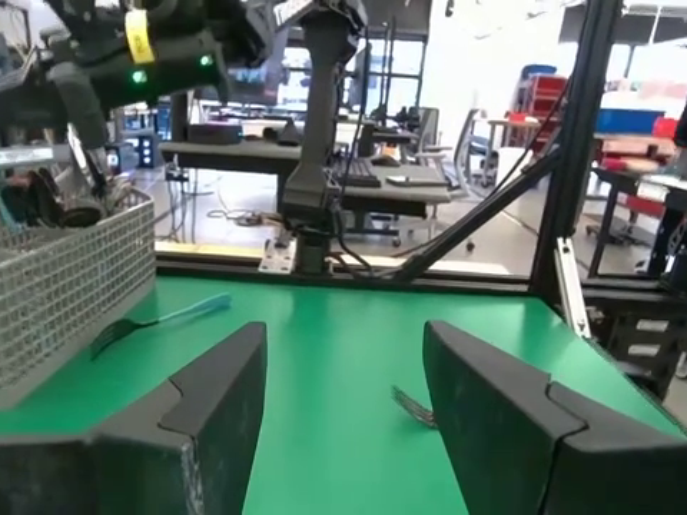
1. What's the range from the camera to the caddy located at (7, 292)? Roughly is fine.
About 365 mm
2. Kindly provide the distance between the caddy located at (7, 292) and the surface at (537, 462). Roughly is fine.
About 429 mm
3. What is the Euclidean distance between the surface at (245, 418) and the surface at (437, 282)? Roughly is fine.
About 676 mm
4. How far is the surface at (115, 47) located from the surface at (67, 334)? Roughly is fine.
About 284 mm
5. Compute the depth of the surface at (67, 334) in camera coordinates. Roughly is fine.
About 457 mm
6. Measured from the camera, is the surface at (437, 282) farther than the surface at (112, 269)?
Yep
